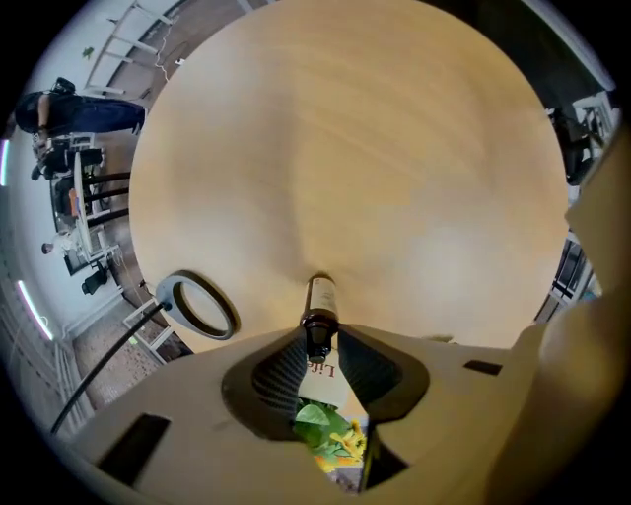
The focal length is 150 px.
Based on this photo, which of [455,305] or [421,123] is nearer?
[421,123]

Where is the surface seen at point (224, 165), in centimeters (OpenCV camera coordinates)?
(-11.6, -10.1, 14.9)

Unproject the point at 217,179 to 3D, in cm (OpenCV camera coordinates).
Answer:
(-12.9, -8.8, 15.6)

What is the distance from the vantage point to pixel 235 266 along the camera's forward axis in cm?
20.1

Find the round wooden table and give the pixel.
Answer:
[375,149]

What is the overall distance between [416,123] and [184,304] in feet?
1.60

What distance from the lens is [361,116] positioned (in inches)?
4.50

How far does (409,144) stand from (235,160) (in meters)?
0.19

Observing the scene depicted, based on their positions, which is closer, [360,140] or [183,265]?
[360,140]

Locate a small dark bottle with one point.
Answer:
(320, 309)

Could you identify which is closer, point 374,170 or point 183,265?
point 374,170

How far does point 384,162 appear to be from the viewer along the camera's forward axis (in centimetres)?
13.6

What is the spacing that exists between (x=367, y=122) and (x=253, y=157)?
125 millimetres

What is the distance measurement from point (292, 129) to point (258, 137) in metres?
0.04

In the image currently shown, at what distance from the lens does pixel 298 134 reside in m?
0.13

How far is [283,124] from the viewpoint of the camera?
0.413 feet

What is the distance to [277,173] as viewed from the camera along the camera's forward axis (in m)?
0.15

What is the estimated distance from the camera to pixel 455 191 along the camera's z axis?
13.3 centimetres

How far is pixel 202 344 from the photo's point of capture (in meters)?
0.30
